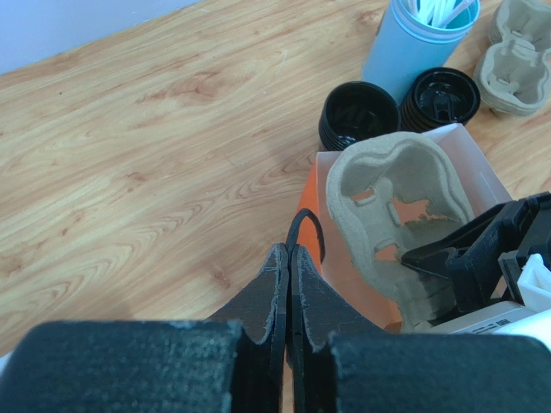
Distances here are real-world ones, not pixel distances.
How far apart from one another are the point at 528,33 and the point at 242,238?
0.58 m

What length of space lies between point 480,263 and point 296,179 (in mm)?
385

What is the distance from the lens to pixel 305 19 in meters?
0.62

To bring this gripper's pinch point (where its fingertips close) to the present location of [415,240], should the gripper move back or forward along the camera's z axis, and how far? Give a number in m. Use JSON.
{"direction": "forward", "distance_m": 0.130}

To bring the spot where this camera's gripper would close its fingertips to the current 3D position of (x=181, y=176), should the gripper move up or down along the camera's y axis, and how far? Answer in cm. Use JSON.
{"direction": "up", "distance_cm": 6.1}

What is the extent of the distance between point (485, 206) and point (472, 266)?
0.430ft

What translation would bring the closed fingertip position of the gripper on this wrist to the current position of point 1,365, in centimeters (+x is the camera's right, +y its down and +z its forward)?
(-25.1, 12.2, 19.0)

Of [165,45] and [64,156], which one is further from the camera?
[165,45]

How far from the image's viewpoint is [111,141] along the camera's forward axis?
1.748 feet

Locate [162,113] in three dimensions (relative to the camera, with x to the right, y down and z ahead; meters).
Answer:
(-0.165, -0.136, 0.551)

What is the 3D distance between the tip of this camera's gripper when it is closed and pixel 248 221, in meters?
0.36

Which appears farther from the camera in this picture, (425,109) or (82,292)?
(425,109)

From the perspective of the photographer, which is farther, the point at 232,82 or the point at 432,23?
the point at 232,82

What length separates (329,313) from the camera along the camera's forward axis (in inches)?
3.16

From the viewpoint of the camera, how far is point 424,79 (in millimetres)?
491

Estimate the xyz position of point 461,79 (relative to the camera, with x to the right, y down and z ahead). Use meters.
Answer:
(0.248, -0.170, 0.486)

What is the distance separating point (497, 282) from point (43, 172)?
0.55 metres

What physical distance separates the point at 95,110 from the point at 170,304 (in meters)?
0.30

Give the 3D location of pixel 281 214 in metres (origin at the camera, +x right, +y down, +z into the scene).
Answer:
(0.009, 0.012, 0.512)

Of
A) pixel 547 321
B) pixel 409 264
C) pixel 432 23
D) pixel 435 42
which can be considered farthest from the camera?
pixel 432 23

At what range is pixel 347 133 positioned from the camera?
49.9 cm

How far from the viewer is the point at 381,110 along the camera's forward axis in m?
0.45

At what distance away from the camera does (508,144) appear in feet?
1.86

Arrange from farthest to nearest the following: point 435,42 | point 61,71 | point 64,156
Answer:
1. point 61,71
2. point 64,156
3. point 435,42

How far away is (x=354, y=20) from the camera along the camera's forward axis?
627 mm

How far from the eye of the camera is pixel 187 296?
47.2cm
